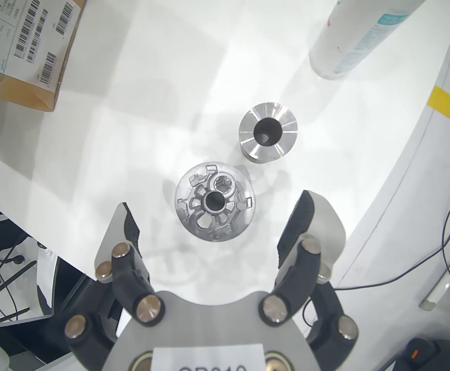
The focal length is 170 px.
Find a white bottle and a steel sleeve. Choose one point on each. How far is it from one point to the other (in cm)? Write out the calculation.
White bottle: pixel (352, 39), depth ~ 9.1 cm
Steel sleeve: pixel (281, 140), depth ~ 10.7 cm
Gap in the image plane ~ 7.2 cm
Depth gap = 10.7 - 9.1 = 1.6 cm
Total distance = sqrt(gap in the image plane**2 + depth gap**2) = sqrt(7.2**2 + 1.6**2) = 7.4 cm
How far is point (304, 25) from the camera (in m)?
0.136
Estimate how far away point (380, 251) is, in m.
0.731
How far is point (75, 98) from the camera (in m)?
0.183
